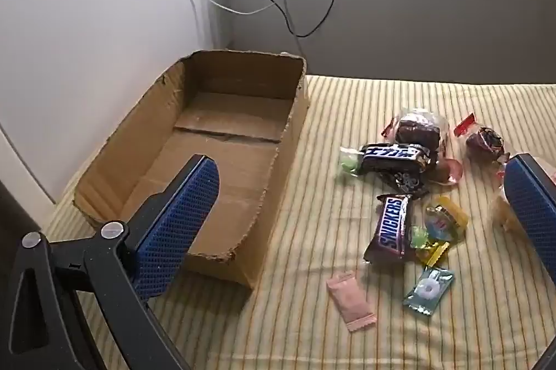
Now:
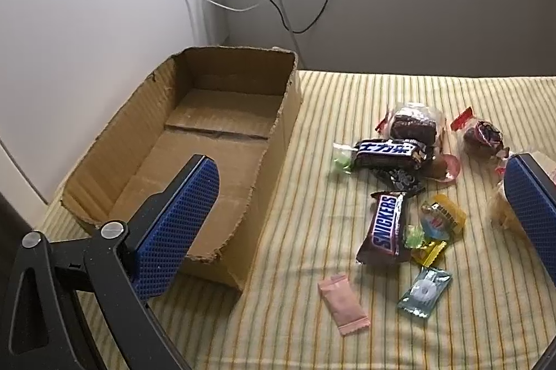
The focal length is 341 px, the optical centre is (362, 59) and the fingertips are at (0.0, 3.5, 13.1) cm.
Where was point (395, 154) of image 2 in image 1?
[401, 159]
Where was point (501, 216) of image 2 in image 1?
[502, 218]
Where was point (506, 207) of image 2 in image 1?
[507, 209]
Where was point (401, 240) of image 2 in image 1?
[406, 240]
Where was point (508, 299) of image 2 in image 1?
[509, 297]
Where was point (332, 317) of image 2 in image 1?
[340, 314]
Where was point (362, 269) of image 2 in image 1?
[369, 268]
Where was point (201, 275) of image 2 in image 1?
[213, 274]
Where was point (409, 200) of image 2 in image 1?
[414, 202]
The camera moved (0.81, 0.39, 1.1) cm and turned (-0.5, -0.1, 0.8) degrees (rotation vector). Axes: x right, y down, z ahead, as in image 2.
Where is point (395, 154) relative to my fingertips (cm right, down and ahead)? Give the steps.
In image 1: (401, 159)
Lens distortion: small
With the camera's turn undone = (401, 159) rotated by (0.5, 0.1, -0.8) degrees = (403, 155)
Shift in x = 403 - 395 = 8 px, too small to triangulate
Estimated depth ≈ 30.7 cm
Right of the camera ≈ 3.1 cm
Down from the camera ≈ 8.9 cm
From the fingertips = (right, down, depth) - fingertips = (3.1, 8.9, 30.7) - (0.0, 3.5, 13.1) = (3.1, 5.4, 17.6) cm
If I closed now, would that point be between the fingertips? no
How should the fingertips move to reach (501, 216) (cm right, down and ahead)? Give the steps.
In image 1: (502, 218)
Lens distortion: too large to triangulate
Estimated depth ≈ 25.8 cm
Right of the camera ≈ 12.2 cm
Down from the camera ≈ 13.8 cm
From the fingertips = (right, down, depth) - fingertips = (12.2, 13.8, 25.8) - (0.0, 3.5, 13.1) = (12.2, 10.3, 12.7) cm
If I closed now, would that point be between the fingertips? no
